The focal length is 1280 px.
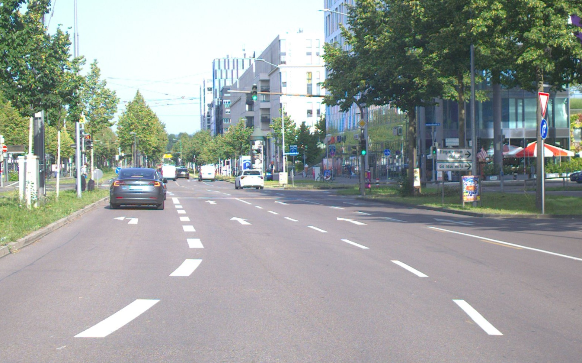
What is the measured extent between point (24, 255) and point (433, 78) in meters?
41.4

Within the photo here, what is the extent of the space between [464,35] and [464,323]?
29818mm

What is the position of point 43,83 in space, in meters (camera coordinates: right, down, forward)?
(-6.86, -2.72, 35.30)

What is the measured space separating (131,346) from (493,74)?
40667 mm

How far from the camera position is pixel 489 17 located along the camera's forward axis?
37.3 metres

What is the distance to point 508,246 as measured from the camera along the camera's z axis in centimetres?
2248

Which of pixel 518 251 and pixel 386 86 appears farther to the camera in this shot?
pixel 386 86

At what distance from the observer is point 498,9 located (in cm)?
3744

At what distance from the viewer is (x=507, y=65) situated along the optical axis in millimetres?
46971

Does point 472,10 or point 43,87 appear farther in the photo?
point 472,10

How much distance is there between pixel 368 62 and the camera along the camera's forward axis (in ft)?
193

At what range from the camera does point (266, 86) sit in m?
66.0

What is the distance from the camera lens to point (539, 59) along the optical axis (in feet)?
128

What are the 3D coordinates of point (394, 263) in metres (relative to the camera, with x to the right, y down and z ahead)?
(1.51, 1.19, 18.70)

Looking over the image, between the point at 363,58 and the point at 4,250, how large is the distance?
4359cm

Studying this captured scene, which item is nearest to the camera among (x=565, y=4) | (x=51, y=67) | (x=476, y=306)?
(x=476, y=306)

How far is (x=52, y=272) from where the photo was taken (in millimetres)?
16103

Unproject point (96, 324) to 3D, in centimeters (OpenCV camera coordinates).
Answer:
(-170, 125, 1115)

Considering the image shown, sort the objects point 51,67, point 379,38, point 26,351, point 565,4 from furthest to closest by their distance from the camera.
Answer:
point 379,38, point 565,4, point 51,67, point 26,351

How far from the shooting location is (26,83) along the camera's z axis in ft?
118

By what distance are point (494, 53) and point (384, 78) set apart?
12.6 meters

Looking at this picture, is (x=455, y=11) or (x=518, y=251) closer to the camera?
(x=518, y=251)

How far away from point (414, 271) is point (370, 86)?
42.3 m
